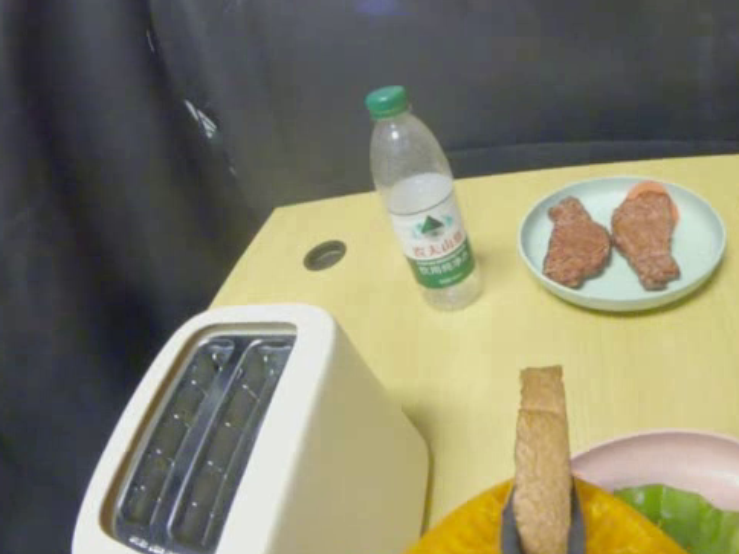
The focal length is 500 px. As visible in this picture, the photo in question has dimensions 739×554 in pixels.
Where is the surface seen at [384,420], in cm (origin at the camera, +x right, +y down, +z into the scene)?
(0.5, 9.9, 29.7)

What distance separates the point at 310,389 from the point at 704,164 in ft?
1.99

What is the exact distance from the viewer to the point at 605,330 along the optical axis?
0.40 metres

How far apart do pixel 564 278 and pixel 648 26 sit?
457mm

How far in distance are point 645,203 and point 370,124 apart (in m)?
0.47

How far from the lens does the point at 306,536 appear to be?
0.20 meters

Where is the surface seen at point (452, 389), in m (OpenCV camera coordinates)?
(0.067, 0.109, 0.411)

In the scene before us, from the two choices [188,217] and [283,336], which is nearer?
[283,336]

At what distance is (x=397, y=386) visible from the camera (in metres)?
0.44

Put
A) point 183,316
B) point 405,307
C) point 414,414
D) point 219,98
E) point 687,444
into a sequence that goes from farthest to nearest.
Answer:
point 183,316, point 219,98, point 405,307, point 414,414, point 687,444

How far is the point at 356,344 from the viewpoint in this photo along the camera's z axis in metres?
0.50

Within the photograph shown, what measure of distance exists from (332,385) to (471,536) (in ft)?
0.49

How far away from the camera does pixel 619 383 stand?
34.9cm

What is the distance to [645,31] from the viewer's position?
1.783 ft

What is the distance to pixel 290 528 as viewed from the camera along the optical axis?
0.19m

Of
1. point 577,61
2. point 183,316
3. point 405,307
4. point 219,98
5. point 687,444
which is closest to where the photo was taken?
point 687,444

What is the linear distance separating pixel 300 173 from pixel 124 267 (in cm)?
36.9

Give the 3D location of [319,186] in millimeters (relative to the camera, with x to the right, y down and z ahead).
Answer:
(-94, -179, 878)

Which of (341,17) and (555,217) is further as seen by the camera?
(341,17)

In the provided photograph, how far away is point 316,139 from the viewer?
823mm

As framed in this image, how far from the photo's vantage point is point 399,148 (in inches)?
15.33

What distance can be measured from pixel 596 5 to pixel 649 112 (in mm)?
207

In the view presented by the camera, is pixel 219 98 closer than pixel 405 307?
No
